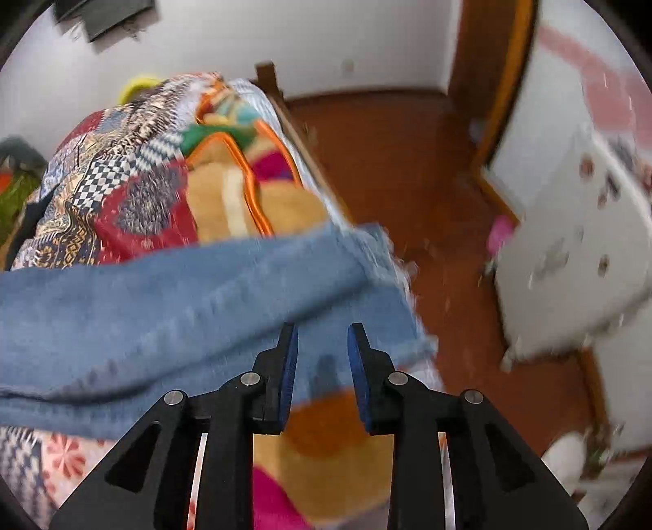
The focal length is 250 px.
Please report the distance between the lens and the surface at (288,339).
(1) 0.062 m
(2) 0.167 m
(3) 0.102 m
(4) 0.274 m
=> (3) 0.102 m
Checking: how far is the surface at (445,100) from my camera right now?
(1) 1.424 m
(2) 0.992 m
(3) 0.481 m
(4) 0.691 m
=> (1) 1.424 m
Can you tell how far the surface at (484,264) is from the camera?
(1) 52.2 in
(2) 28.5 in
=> (2) 28.5 in
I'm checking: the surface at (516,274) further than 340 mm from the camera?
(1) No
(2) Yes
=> (2) Yes
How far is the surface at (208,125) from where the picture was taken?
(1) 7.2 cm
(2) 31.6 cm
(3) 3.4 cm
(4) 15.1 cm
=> (2) 31.6 cm
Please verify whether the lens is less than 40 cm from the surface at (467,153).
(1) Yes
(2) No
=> (2) No
